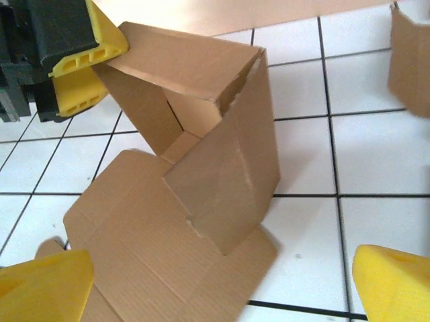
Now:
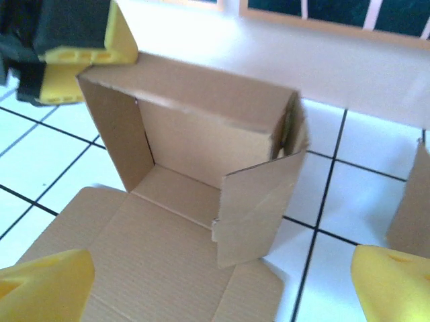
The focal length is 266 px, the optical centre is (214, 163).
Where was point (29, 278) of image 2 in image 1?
on the gripper
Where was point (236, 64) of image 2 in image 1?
[207, 19]
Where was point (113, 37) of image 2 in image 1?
moved
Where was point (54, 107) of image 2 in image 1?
[70, 121]
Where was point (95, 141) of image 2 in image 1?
[116, 130]
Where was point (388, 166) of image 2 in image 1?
[371, 44]
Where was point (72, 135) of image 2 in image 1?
[95, 133]
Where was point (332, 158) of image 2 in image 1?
[321, 58]
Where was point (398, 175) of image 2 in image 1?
[385, 46]
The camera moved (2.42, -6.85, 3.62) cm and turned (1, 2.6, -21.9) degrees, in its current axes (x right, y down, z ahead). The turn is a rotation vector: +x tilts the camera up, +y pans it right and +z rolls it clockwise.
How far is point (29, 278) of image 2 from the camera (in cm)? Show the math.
Match in image 1: it moves with the camera, so can't triangulate
Depth by eye ~ 7.0 cm
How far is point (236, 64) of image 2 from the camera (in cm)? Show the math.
Match in image 1: (207, 19)
Lens distortion: small
Without the rotation = (207, 19) rotated by (-1, -2.6, 21.9) degrees = (248, 31)
Shift in y = 31 - 64 = -33 px
Pixels from centre = 31 - 163 = -132 px
Depth = (focal length * move down - pixels from centre * move ahead) / shift = (266 * (-6.85) - (-132) * 3.62) / (-33) = (-1822.1 - (-477.84)) / (-33) = -1344.26 / (-33) = 40.7 cm
